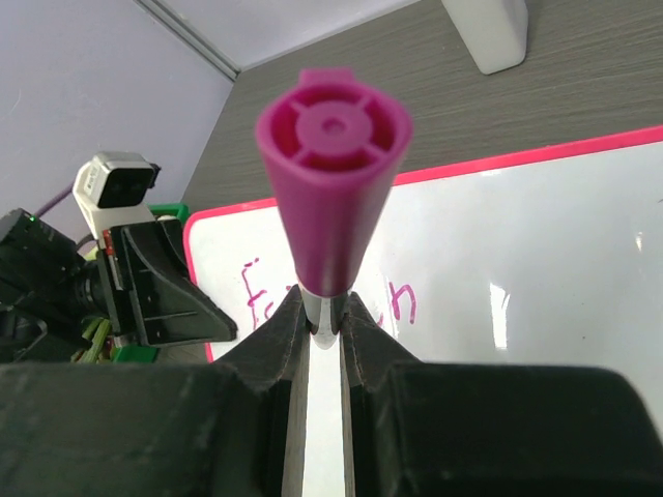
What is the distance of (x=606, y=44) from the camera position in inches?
13.93

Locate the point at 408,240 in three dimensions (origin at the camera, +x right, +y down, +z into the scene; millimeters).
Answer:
(38, -4, 206)

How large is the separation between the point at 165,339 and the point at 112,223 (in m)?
0.103

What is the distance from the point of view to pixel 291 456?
0.229 ft

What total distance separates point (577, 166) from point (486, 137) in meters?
0.260

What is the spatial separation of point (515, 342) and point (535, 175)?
0.247ft

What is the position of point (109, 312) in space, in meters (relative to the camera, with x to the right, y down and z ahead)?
(-0.171, 0.049, 0.308)

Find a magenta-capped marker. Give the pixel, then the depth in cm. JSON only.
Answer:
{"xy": [332, 176], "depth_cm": 4.5}

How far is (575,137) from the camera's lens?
1.117 ft

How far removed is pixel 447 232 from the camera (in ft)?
0.635

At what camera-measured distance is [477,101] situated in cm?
42.3

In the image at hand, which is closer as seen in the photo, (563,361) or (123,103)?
(563,361)

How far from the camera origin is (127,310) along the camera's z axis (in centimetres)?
31.5

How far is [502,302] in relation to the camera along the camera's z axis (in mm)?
185

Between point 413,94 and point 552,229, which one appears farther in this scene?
point 413,94

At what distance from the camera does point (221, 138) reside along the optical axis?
80.1 cm

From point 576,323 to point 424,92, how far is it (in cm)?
37.9

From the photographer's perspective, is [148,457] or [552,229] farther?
[552,229]
